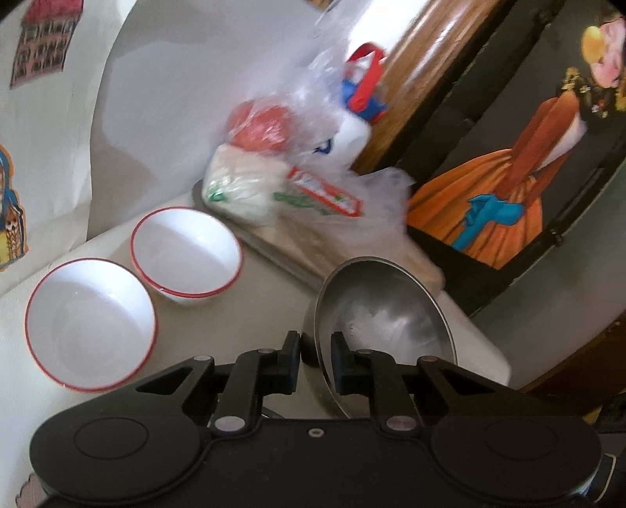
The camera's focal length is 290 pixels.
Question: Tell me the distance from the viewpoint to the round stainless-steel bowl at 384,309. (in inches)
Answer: About 8.1 in.

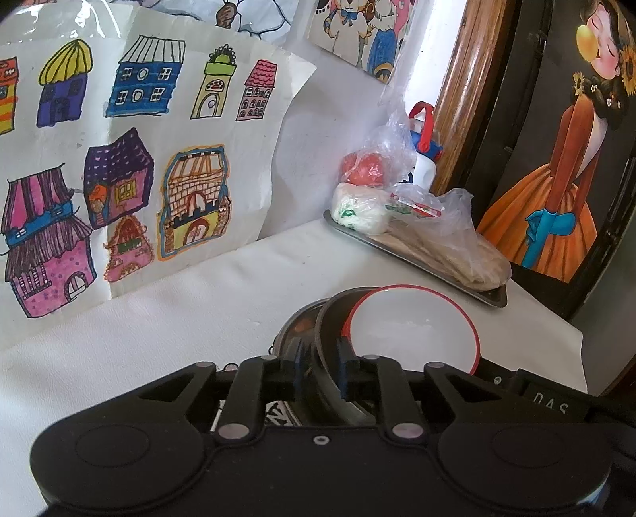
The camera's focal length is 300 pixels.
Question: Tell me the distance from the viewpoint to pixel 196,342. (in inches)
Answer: About 8.3 in.

